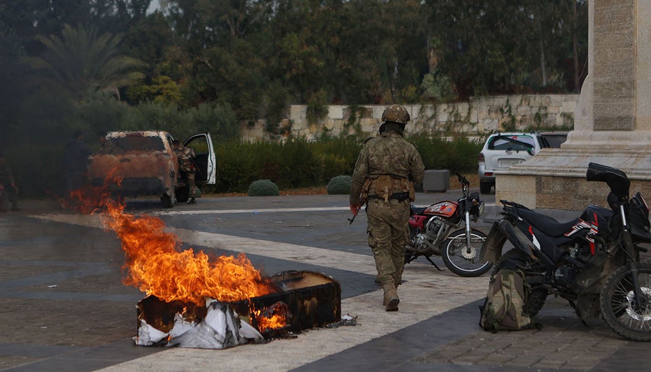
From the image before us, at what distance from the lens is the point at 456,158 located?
119 feet

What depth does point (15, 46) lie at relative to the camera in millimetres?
7457

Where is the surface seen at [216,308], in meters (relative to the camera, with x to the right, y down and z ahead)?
(-0.80, 0.90, 6.58)

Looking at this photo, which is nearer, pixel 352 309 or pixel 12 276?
pixel 352 309

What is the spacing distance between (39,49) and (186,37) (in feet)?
120

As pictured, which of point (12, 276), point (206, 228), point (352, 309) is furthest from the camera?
point (206, 228)

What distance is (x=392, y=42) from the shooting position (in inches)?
2229

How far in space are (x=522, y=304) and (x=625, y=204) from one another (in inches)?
45.3

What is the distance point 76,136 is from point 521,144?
18700mm

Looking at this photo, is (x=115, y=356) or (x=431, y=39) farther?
(x=431, y=39)

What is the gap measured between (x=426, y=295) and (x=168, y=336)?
10.8ft

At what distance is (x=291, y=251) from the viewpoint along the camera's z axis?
1260cm

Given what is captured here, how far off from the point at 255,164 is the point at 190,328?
910 inches

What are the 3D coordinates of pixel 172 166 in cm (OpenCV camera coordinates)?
(-355, -45, 2079)

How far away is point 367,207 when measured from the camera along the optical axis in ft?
28.2

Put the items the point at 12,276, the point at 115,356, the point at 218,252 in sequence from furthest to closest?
the point at 218,252 → the point at 12,276 → the point at 115,356

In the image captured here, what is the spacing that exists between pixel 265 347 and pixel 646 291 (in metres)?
3.01

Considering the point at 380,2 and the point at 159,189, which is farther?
the point at 380,2

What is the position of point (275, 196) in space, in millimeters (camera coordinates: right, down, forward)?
(-1518, 326, 26972)

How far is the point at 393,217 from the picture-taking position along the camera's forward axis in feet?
27.3

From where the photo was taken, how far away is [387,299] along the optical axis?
818 cm

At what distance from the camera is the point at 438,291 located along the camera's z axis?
369 inches

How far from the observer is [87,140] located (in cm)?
890
